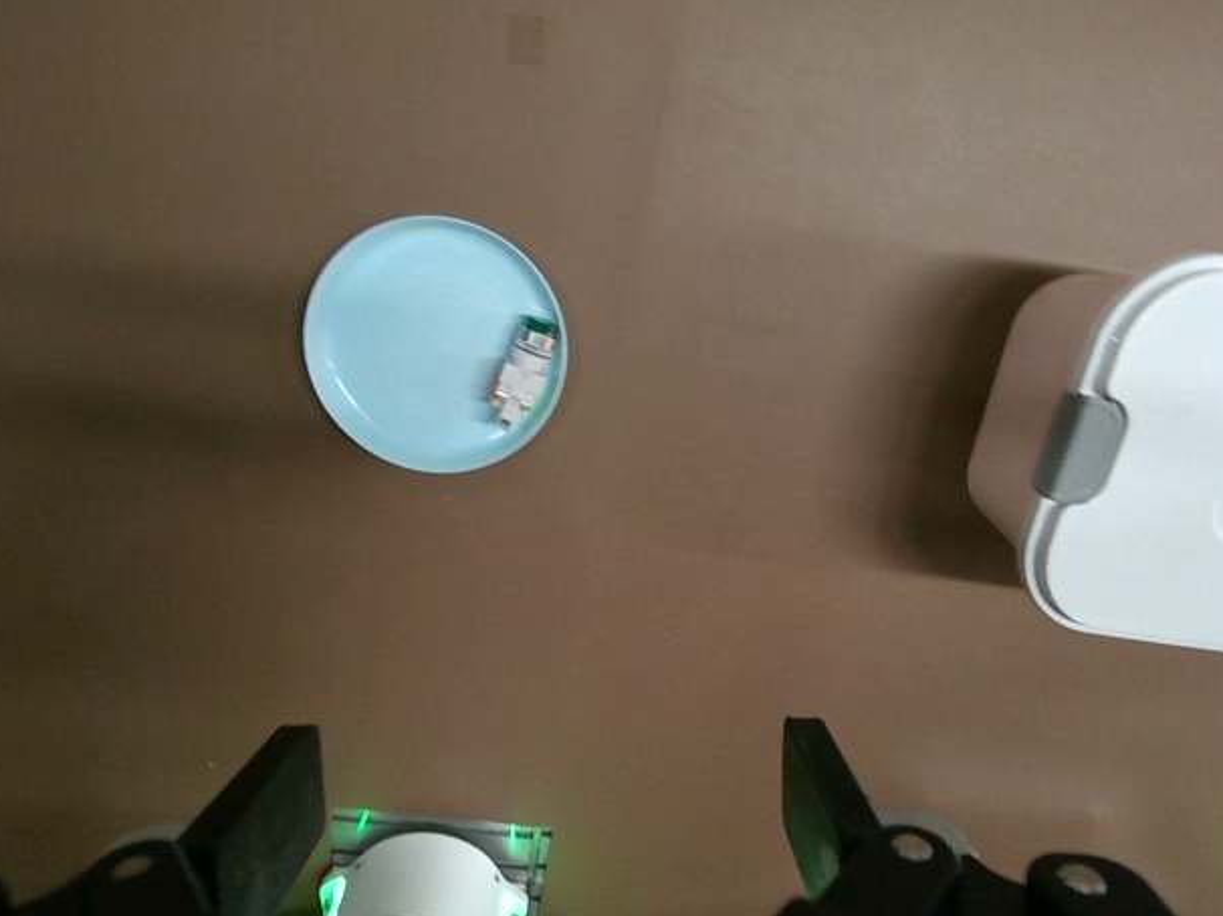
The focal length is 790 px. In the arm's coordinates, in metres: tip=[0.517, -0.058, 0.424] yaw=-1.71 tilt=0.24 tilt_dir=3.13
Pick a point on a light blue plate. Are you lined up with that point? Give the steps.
Light blue plate: at (418, 305)
Where the gripper would land: (571, 343)
Gap right in the image ≈ -0.108 m
Gap up in the image ≈ 0.031 m
Image right, in the arm's axes = (cos(yaw), sin(yaw)) = (cos(-1.71), sin(-1.71)) = (-0.139, -0.990)
Image up, in the arm's axes = (-sin(yaw), cos(yaw)) = (0.990, -0.139)
Move = gap right × image right + gap up × image up = -0.108 × (-0.139, -0.990) + 0.031 × (0.990, -0.139) = (0.046, 0.103) m
New position = tip + move = (0.517, -0.058) + (0.046, 0.103) = (0.563, 0.045) m
Distance to move = √(0.046² + 0.103²) = 0.113 m
Lined up (within 0.02 m)? 0.113 ≥ 0.02, so no
